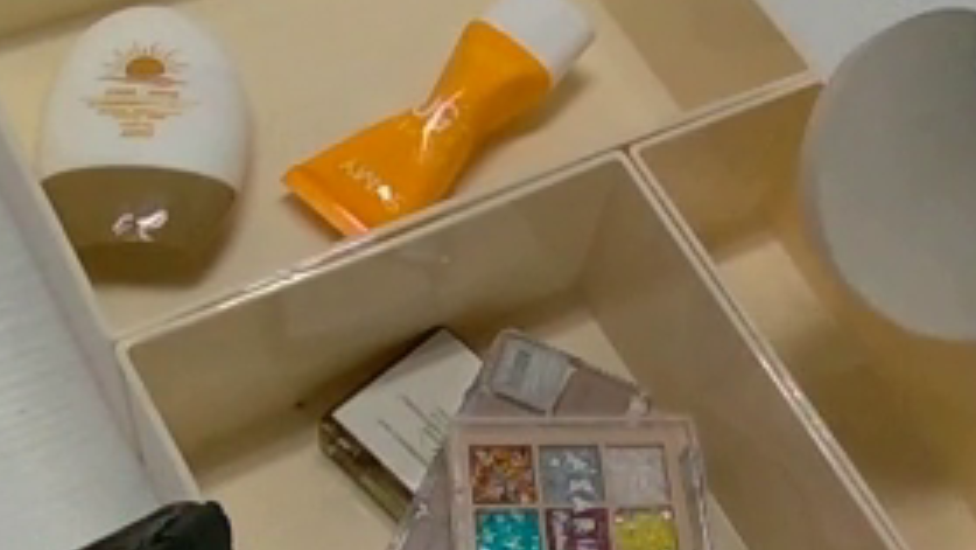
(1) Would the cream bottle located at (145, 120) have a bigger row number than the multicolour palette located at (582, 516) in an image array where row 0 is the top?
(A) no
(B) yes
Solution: A
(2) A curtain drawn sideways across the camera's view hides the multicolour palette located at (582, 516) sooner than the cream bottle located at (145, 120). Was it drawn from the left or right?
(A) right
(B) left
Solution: A
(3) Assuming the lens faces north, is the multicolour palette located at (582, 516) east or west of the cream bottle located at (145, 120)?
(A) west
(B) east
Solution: B
